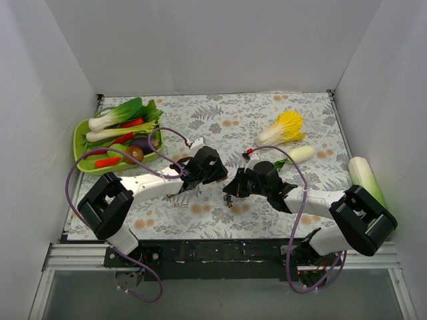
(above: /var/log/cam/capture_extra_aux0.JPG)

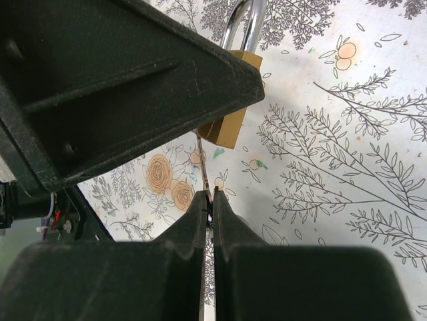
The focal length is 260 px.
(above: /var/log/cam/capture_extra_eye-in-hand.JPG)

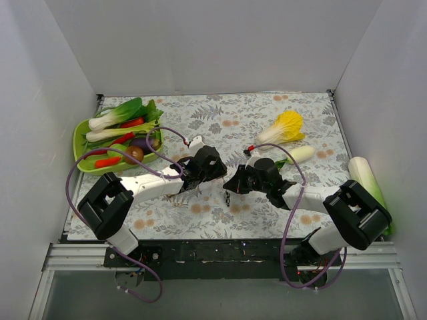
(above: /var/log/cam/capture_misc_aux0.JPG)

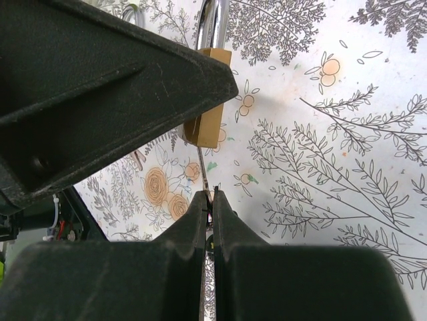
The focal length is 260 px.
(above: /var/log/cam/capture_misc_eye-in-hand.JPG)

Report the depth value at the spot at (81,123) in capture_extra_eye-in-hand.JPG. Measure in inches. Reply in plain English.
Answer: It's about 3.3 inches away.
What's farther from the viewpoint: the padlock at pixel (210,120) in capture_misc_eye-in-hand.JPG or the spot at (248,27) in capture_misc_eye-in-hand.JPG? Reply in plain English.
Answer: The spot at (248,27) in capture_misc_eye-in-hand.JPG lies farther out.
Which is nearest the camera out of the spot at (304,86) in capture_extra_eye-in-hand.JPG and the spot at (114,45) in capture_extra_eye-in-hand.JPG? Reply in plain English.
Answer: Closer: the spot at (114,45) in capture_extra_eye-in-hand.JPG
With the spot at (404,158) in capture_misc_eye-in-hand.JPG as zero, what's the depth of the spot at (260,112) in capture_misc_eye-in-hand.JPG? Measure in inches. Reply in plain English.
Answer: 2.2 inches.
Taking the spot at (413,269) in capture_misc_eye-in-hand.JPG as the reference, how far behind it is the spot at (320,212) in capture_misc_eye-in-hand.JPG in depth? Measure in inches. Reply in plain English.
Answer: Close to 1.2 inches.
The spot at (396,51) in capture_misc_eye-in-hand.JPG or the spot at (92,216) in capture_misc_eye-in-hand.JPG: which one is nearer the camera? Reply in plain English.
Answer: The spot at (396,51) in capture_misc_eye-in-hand.JPG.
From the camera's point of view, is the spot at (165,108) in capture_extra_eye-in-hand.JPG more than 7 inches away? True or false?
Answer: false
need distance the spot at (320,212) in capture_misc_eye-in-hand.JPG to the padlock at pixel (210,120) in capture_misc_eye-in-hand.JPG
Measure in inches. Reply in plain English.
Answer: 3.9 inches
